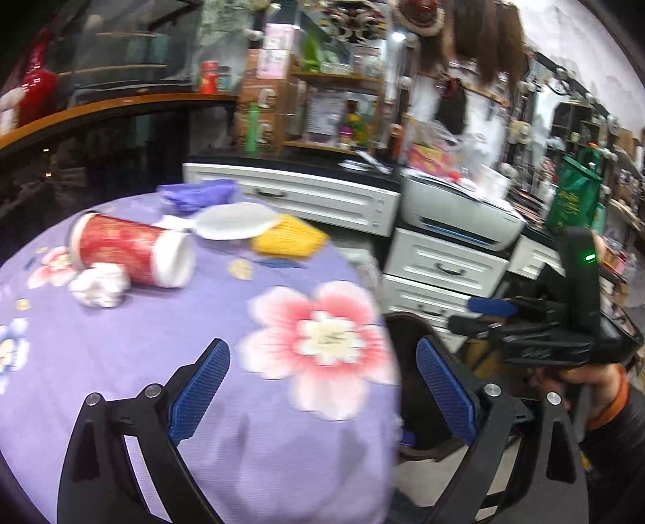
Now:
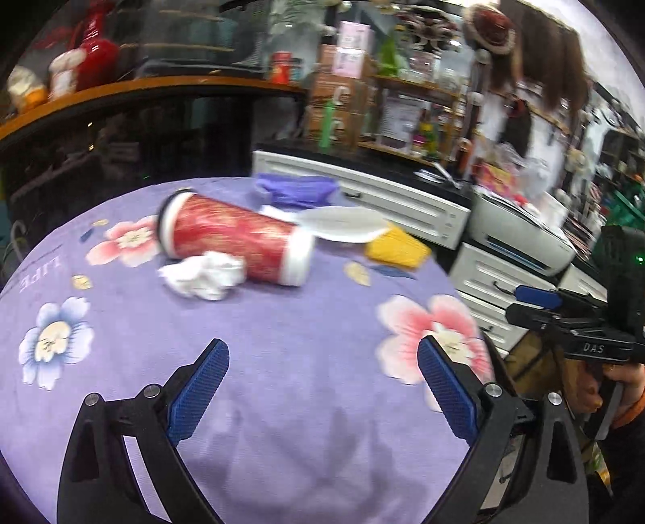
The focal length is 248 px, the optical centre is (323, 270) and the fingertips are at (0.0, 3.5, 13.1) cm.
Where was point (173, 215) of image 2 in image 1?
[78, 235]
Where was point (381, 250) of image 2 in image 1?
[268, 243]
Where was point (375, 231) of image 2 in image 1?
[264, 224]
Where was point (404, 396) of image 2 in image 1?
[263, 391]
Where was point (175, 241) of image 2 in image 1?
[81, 258]
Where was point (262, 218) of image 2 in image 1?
[140, 227]
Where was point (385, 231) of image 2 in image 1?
[277, 223]
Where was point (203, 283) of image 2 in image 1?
[99, 292]
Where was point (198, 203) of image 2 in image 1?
[96, 222]
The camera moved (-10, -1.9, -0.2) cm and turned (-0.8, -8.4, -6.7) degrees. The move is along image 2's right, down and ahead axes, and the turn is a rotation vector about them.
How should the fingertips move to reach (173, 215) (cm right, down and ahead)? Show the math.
In image 1: (78, 235)
Lens distortion: too large to triangulate
Depth by eye ≈ 22.8 cm
Right of the camera ≈ -16.2 cm
Down from the camera ≈ -6.0 cm
From the fingertips = (right, down, depth) − fingertips = (-16.2, -6.0, 22.8) − (0.0, 3.5, 13.1) = (-16.2, -9.5, 9.7) cm
Would the fingertips close on that exact spot? no
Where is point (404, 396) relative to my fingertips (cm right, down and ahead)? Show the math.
In image 1: (263, 391)
Lens distortion: too large to triangulate
Depth by eye ≈ 18.2 cm
Right of the camera ≈ 6.8 cm
Down from the camera ≈ 10.6 cm
From the fingertips = (right, down, depth) − fingertips = (6.8, 10.6, 18.2) − (0.0, 3.5, 13.1) = (6.8, 7.1, 5.1) cm
Would the fingertips close on that exact spot? no
